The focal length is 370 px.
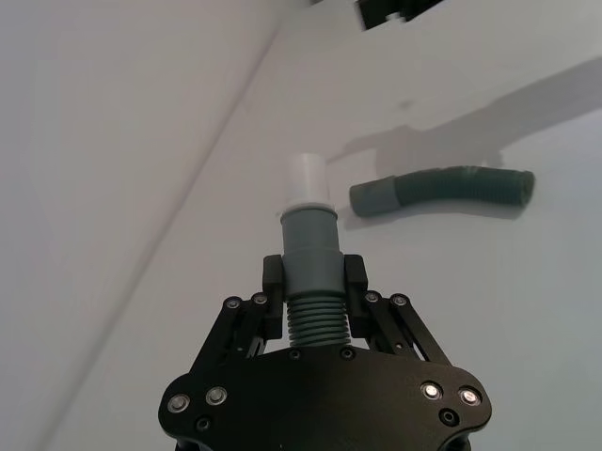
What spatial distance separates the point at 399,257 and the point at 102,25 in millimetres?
440

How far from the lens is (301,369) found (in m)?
0.100

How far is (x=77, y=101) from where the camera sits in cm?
40.5

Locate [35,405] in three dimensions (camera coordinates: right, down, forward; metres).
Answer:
(-0.228, 0.154, 0.315)

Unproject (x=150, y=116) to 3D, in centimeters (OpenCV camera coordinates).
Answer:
(-20.0, -14.7, 49.1)

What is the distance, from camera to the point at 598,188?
0.268 metres

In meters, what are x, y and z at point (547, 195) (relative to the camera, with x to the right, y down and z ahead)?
(0.189, -0.024, 0.281)

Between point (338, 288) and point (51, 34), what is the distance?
43.4 centimetres

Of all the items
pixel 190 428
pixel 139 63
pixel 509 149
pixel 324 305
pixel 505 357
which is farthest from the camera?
pixel 139 63

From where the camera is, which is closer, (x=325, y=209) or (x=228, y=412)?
(x=228, y=412)

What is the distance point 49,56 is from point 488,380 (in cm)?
48.7

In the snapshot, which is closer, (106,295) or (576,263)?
(576,263)

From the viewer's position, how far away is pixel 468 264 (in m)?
0.263

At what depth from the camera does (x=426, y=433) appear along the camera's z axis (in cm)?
8.4

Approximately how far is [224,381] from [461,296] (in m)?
0.196

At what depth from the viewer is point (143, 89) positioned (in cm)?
48.4

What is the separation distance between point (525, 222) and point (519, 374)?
0.120 meters

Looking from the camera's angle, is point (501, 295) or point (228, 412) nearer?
point (228, 412)

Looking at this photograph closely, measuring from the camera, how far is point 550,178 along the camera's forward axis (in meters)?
0.289

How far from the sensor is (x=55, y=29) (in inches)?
15.47

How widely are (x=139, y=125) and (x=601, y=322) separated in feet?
1.639

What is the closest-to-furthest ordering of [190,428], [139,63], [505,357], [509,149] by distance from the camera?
[190,428] → [505,357] → [509,149] → [139,63]

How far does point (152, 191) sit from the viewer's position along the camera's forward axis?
0.484 metres
